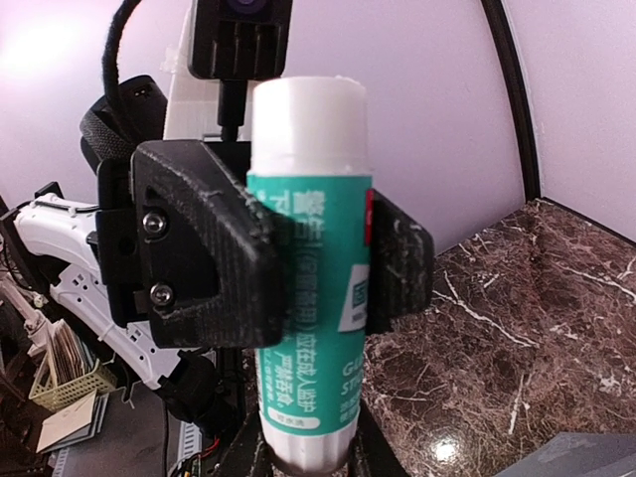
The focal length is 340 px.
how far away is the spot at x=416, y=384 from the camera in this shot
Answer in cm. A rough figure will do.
About 42 cm from the camera.
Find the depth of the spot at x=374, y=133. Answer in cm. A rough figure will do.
The camera is 56 cm from the spot at x=374, y=133.
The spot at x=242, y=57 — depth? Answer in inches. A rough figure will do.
Maybe 4 in.
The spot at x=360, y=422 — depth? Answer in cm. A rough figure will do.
I'd estimate 8 cm.
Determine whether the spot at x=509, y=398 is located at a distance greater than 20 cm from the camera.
Yes
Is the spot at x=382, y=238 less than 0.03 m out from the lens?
No
